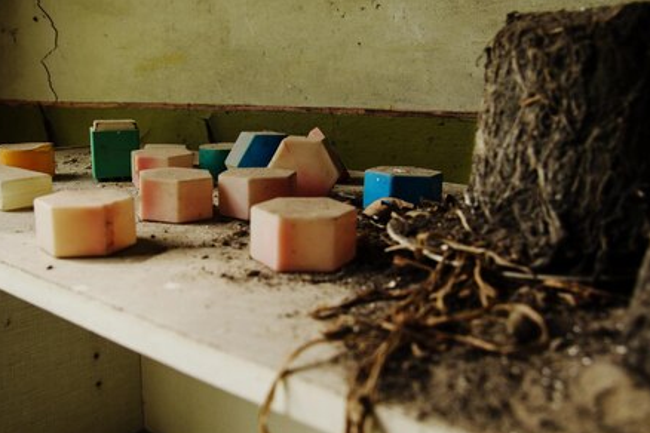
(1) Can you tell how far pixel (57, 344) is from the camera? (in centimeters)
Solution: 90.5
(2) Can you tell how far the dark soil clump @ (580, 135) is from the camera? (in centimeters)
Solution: 38.0
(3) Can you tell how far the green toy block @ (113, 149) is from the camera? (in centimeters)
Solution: 69.4
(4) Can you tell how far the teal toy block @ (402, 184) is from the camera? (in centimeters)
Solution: 56.0
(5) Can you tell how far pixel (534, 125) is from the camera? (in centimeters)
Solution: 39.1
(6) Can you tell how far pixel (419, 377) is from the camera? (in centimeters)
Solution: 31.5
